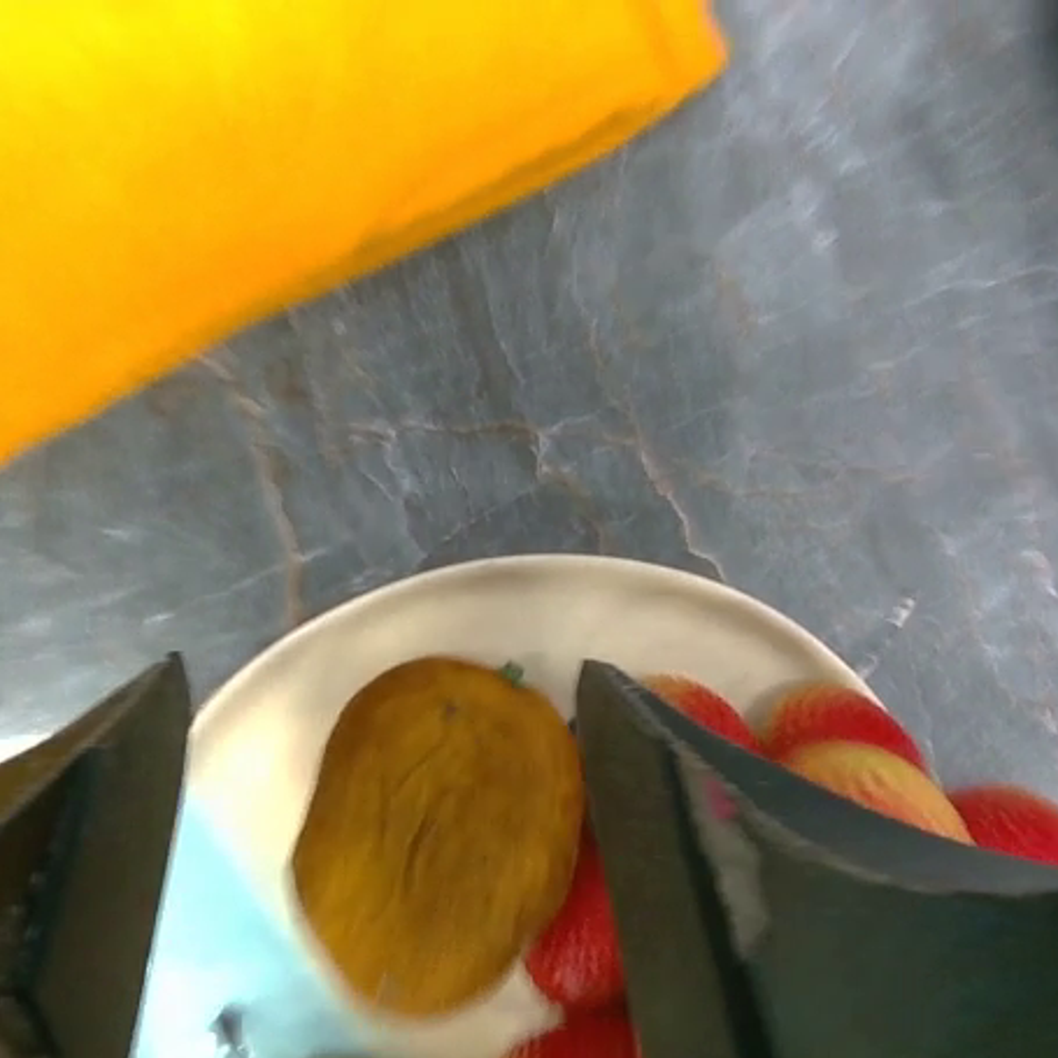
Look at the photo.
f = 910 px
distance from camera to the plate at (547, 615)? ~8.0 in
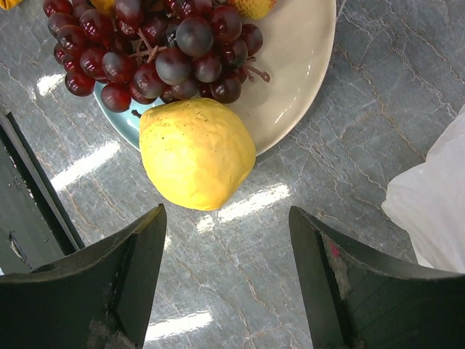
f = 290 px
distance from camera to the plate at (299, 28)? ~7.8 in
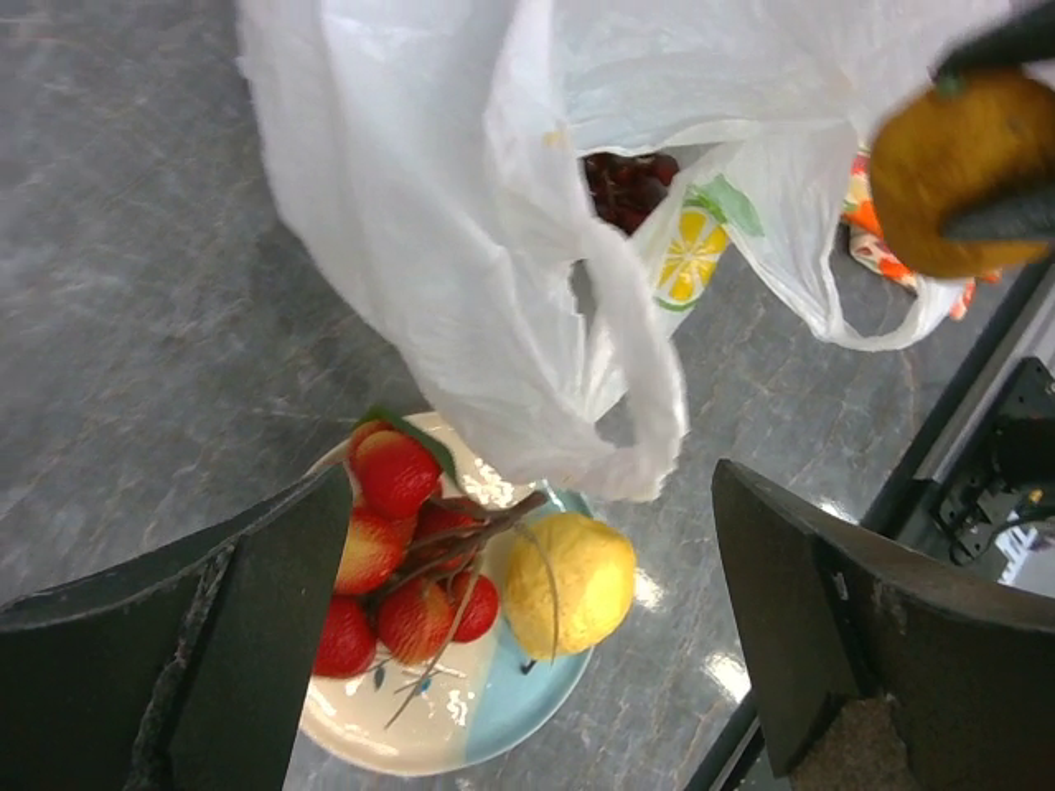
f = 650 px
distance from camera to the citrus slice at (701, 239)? ~14.7 in
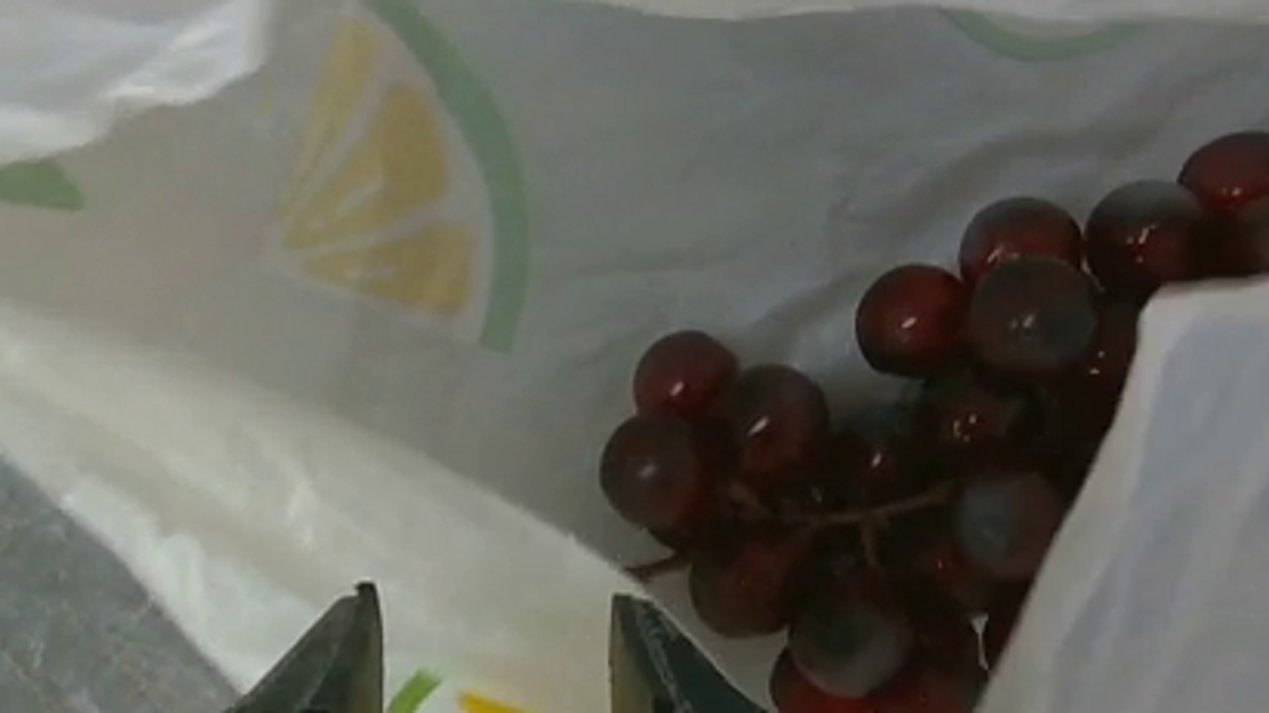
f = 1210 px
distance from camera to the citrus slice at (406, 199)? ~9.8 in
